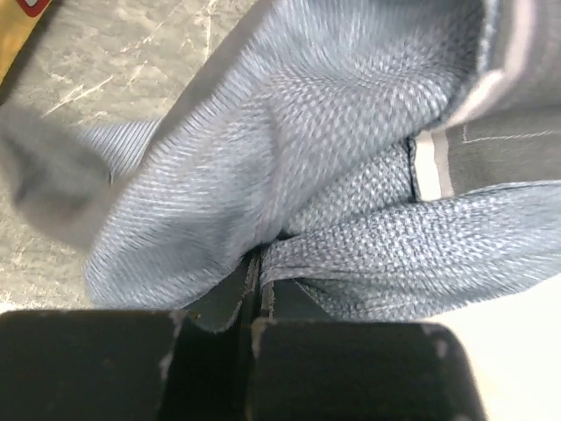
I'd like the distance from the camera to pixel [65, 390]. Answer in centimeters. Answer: Looks like 2.9 cm.
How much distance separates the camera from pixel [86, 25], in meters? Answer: It's 0.247 m away.
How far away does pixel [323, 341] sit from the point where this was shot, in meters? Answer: Depth: 0.032 m.
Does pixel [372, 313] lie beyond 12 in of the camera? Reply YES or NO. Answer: NO
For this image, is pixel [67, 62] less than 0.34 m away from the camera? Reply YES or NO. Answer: YES
